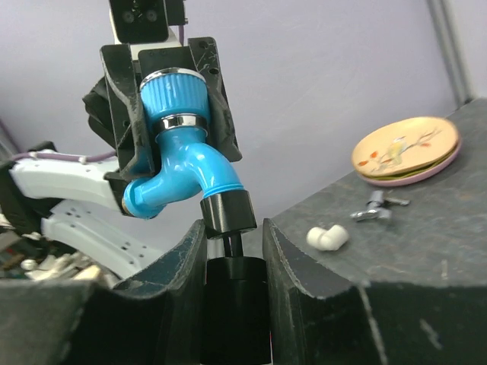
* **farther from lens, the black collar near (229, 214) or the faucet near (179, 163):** The faucet
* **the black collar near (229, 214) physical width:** 0.02 metres
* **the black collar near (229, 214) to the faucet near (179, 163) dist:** 0.04 metres
